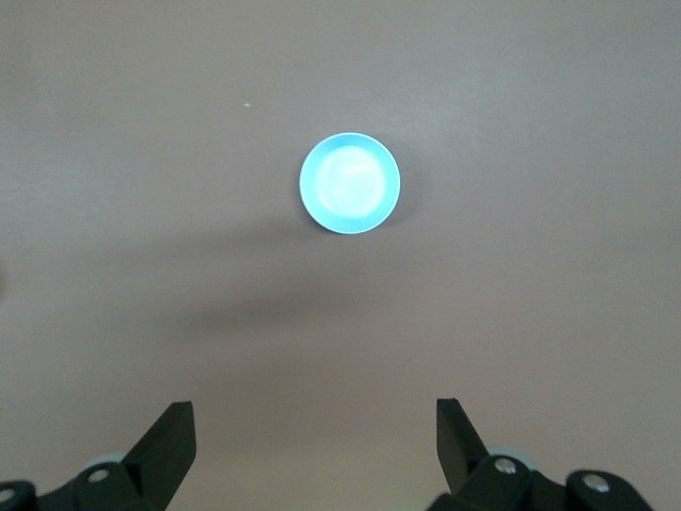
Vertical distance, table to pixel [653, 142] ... 0 cm
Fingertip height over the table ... 39 cm
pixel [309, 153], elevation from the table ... 2 cm
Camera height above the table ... 54 cm
